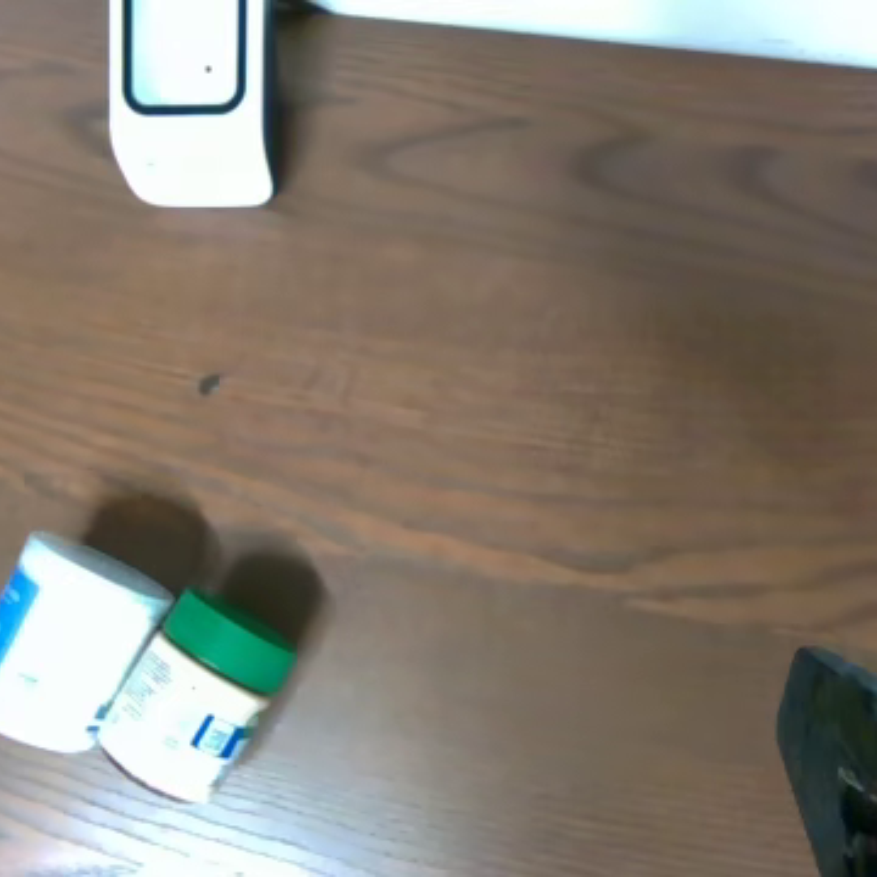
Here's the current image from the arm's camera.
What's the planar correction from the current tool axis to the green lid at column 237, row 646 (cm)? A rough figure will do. Left: 6 cm, down: 18 cm.
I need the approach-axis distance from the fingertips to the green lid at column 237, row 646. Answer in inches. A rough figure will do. 9 in.
